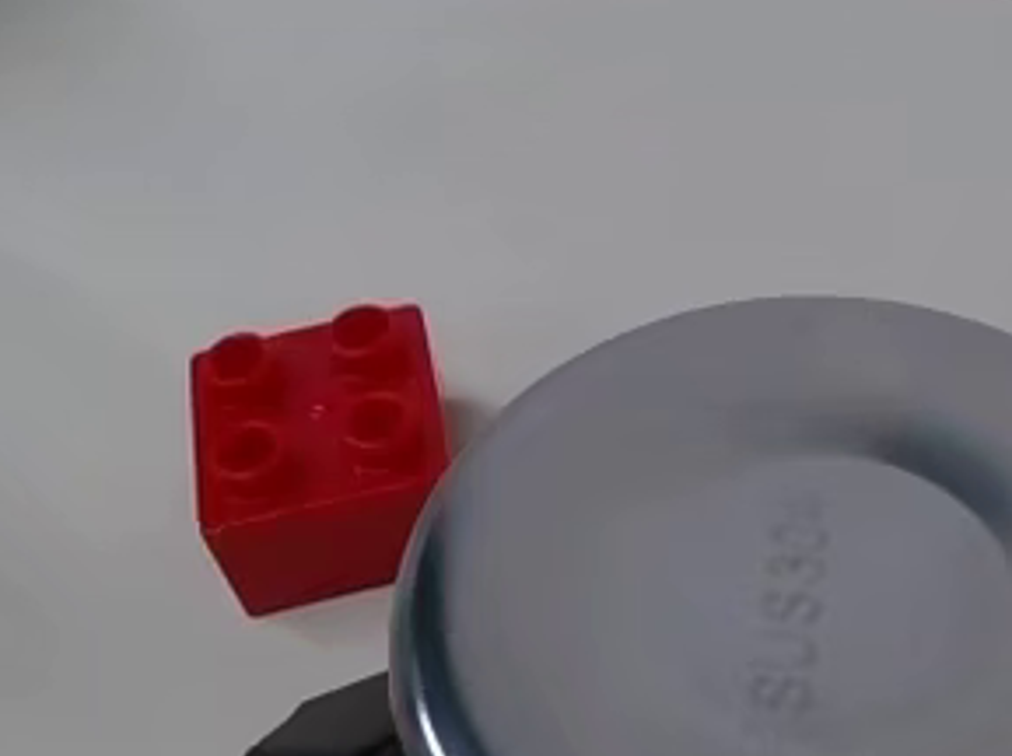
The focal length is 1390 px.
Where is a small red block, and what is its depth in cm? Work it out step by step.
Location: (323, 446)
Edges: (291, 329), (347, 589)
Span in pixels = sqrt((347 - 291)**2 + (589 - 329)**2) = 266 px
True span ~ 3.6 cm
Distance from the camera = focal length * true span / span in pixels = 1390 * 3.6 / 266 = 18.8 cm
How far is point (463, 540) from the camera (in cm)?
7.8
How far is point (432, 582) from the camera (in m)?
0.077
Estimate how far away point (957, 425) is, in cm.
8.4
